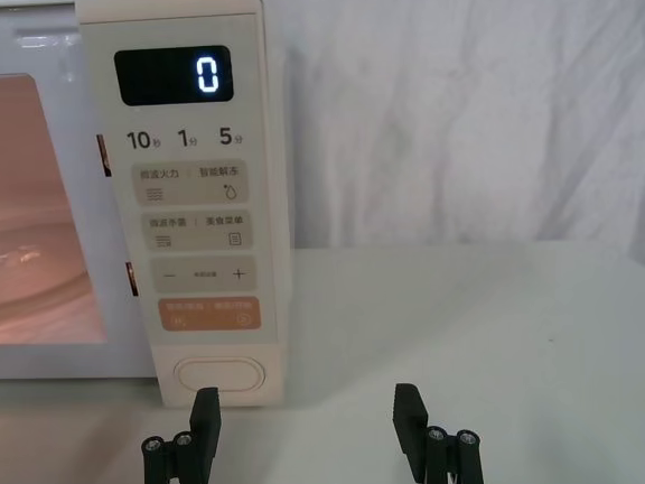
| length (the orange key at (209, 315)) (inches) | 2 |
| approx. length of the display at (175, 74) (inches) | 2 |
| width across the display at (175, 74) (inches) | 1 |
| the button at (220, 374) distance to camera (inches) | 11 |
